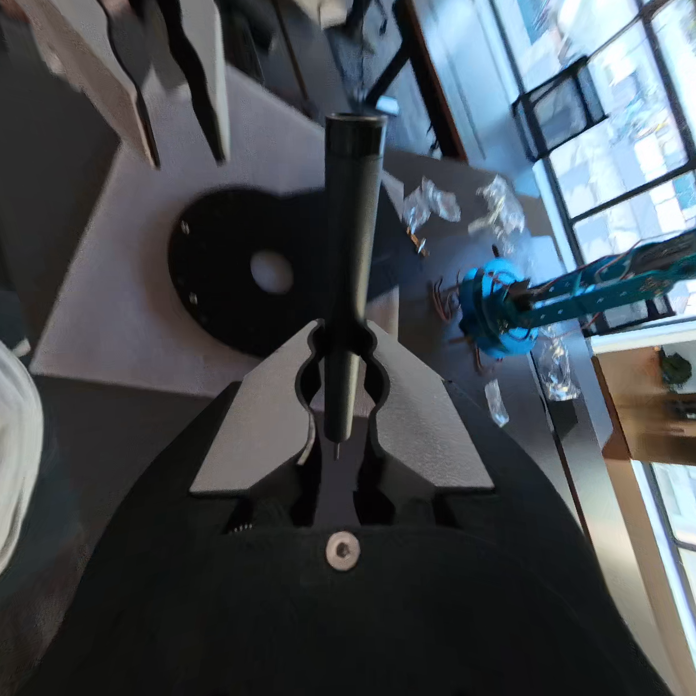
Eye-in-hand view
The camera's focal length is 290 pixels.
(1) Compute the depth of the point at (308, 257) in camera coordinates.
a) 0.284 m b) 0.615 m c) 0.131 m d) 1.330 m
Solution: a
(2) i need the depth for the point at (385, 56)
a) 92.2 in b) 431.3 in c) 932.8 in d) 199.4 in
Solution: a
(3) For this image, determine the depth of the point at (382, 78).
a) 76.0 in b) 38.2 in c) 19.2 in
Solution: a
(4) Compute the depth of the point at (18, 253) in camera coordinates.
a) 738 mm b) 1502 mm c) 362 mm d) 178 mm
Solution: d
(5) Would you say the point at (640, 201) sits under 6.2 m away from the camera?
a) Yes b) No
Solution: a
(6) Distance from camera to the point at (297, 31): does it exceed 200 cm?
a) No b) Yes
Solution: a
